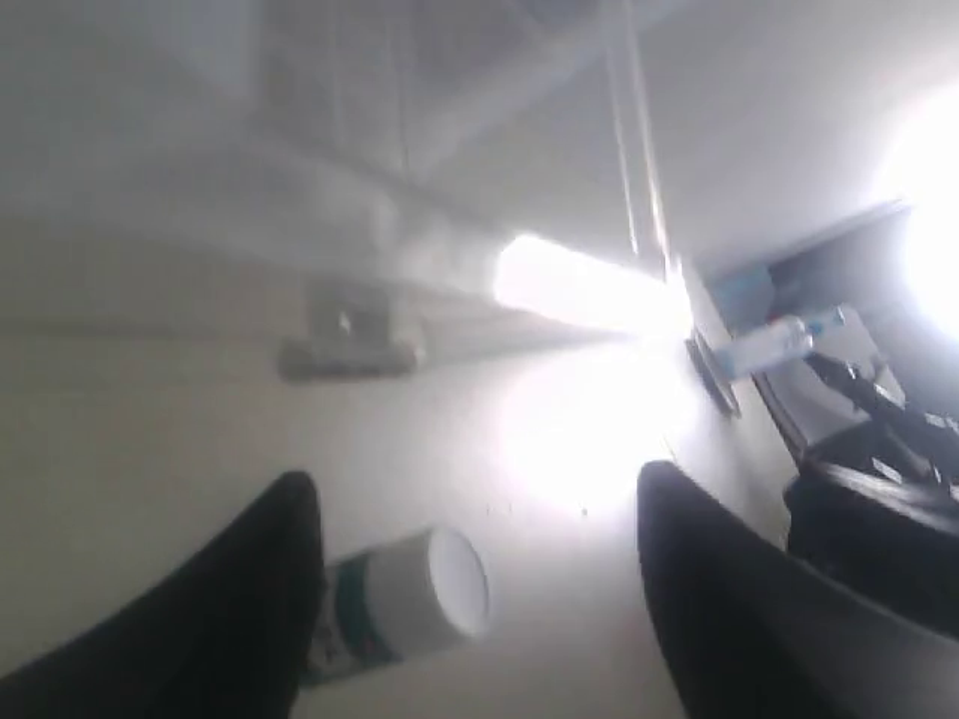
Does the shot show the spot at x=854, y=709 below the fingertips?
Yes.

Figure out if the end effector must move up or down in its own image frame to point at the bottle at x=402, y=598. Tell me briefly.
Down from the camera's view.

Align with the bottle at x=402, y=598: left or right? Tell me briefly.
From what I can see, left.

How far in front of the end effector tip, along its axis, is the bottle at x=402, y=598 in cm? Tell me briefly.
6.5 centimeters ahead.

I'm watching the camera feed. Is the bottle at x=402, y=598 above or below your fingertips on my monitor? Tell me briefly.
In the picture, the bottle at x=402, y=598 is below the fingertips.

